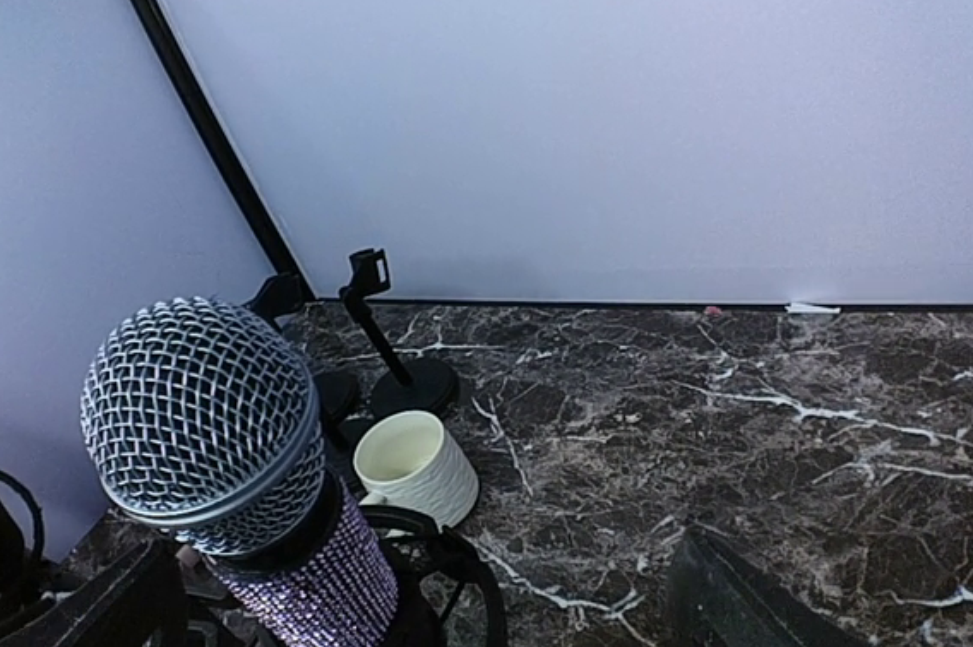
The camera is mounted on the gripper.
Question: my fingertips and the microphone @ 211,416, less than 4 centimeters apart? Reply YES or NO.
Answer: NO.

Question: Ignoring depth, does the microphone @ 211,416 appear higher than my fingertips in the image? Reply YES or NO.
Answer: YES.

